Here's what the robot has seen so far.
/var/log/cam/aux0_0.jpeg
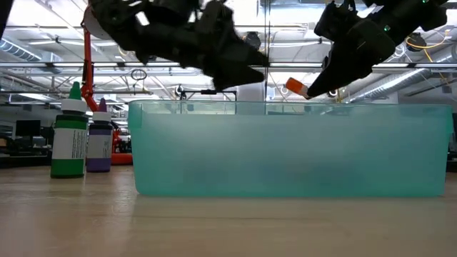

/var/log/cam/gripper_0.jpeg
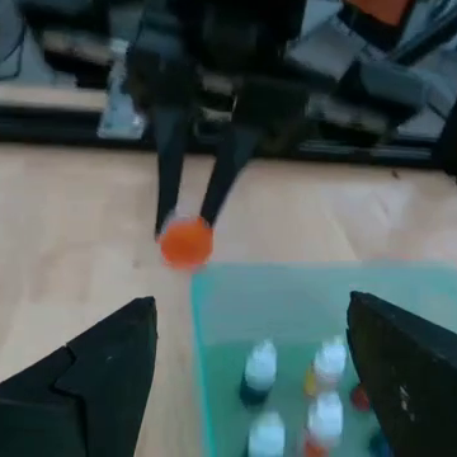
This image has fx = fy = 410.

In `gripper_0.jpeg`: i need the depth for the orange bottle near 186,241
Around 15.8 centimetres.
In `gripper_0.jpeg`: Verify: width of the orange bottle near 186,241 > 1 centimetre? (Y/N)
Y.
